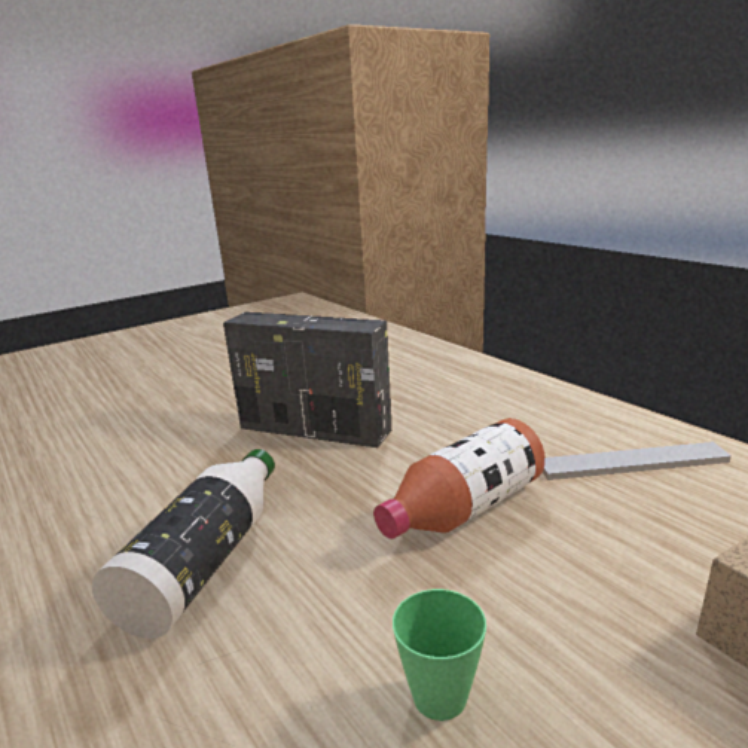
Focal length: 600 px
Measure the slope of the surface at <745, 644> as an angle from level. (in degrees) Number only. 90
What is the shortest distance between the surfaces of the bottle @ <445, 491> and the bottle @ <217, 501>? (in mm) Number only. 103
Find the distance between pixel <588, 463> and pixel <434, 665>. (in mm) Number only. 340
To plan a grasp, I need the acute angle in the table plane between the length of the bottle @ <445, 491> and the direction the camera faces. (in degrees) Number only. 52
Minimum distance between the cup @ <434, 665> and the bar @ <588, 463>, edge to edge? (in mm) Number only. 254
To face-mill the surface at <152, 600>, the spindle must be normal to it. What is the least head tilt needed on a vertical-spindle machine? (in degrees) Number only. 90
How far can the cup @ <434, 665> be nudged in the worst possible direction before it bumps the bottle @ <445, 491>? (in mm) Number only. 106
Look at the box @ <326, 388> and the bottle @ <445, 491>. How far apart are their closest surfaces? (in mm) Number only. 114
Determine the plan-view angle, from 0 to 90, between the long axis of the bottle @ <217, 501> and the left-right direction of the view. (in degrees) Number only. 73
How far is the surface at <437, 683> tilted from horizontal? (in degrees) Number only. 80
